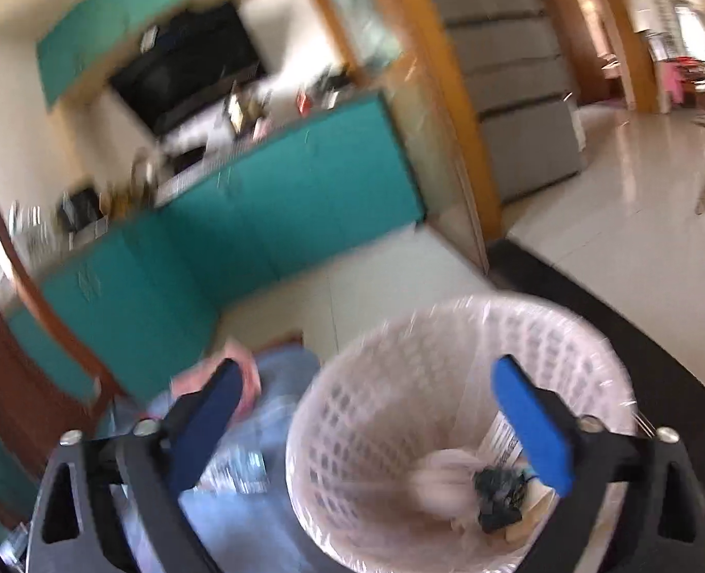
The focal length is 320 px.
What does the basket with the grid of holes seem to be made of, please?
It seems to be made of plastic.
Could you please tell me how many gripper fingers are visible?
Two gripper fingers are visible.
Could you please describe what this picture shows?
A tilted, slightly blurry indoor view shows a gripper's two fingers over a pale, lined basket holding a few discarded items, with a kitchen area of teal cabinets and a shiny tiled floor behind it.
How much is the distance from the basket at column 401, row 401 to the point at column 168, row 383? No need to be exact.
about 1.09 m
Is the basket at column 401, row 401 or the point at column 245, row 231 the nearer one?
the basket at column 401, row 401
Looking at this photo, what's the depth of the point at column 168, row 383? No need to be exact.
about 1.06 m
